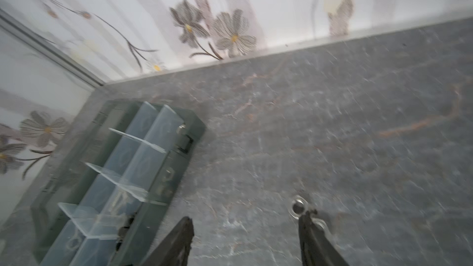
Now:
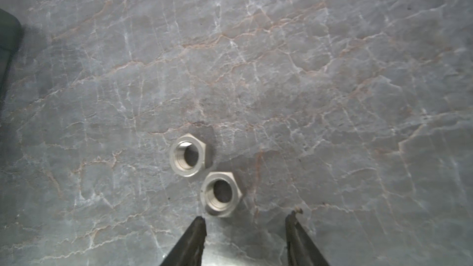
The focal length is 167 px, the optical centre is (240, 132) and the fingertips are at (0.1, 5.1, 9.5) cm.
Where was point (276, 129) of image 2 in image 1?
[347, 200]
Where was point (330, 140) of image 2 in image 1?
[382, 212]
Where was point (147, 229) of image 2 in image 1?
[268, 248]
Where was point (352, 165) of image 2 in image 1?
[398, 229]
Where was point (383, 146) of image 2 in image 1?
[416, 220]
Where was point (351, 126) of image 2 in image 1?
[394, 206]
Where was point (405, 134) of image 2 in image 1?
[429, 216]
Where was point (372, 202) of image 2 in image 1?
[413, 255]
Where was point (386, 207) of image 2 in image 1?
[424, 260]
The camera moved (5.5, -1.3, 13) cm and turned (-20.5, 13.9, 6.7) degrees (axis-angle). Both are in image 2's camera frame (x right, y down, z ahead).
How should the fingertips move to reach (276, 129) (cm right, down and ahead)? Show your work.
In image 1: (347, 200)
Lens distortion: small, but non-square pixels can throw off triangulation
Estimated depth ≈ 10.8 cm
Right of the camera = (x - centre x) × depth / focal length = (276 - 240) × 10.8 / 167 = 2.3 cm
Down from the camera = (y - centre y) × depth / focal length = (129 - 132) × 10.8 / 167 = -0.2 cm
From the fingertips = (right, down, depth) - fingertips = (2.3, -0.2, 10.8) - (0.1, 5.1, 9.5) = (2.2, -5.3, 1.3) cm
Would closing now pinch that exact spot? no
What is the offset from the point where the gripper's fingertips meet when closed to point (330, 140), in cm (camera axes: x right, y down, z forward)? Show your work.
In image 1: (382, 212)
Lens distortion: small
Without the rotation = (382, 212) rotated by (20.5, -13.9, -6.7) degrees = (319, 130)
Shift in x = 319 - 330 = -11 px
Pixels from centre = 319 - 240 = 79 px
Depth = (focal length × move right - pixels from centre × move ahead) / shift = (167 × 5.5 - 79 × 13) / (-11) = (918.5 - 1027) / (-11) = -108.5 / (-11) = 9.9 cm
Right of the camera = (x - centre x) × depth / focal length = (330 - 240) × 9.9 / 167 = 5.3 cm
Down from the camera = (y - centre y) × depth / focal length = (140 - 132) × 9.9 / 167 = 0.5 cm
From the fingertips = (right, down, depth) - fingertips = (5.3, 0.5, 9.9) - (0.1, 5.1, 9.5) = (5.2, -4.6, 0.4) cm
Would closing now pinch that exact spot? no
